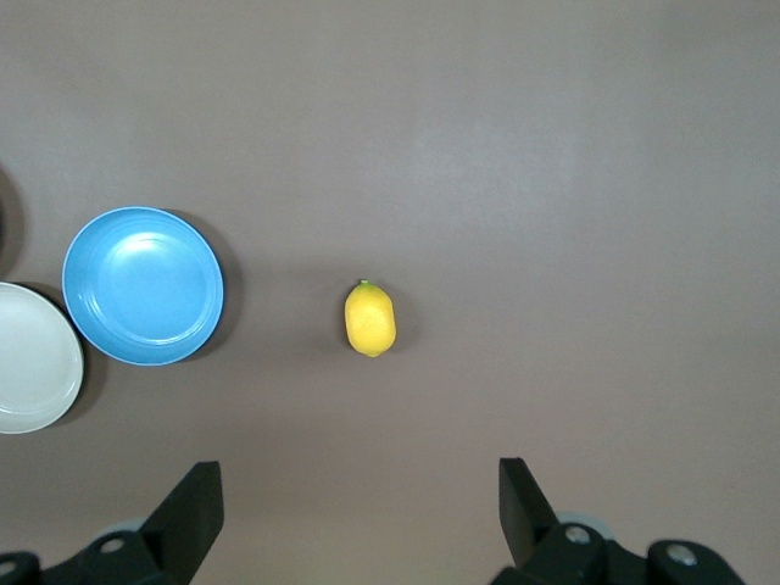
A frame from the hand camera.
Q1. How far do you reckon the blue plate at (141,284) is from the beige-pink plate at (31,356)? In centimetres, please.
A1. 17.9 centimetres

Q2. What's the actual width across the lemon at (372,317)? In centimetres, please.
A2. 6.1 centimetres

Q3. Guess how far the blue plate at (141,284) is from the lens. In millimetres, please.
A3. 594 millimetres

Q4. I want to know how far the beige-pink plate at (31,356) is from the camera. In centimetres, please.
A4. 60.7 centimetres

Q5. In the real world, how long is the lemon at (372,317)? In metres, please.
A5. 0.094 metres

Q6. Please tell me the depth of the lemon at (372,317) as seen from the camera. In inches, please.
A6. 21.4 inches

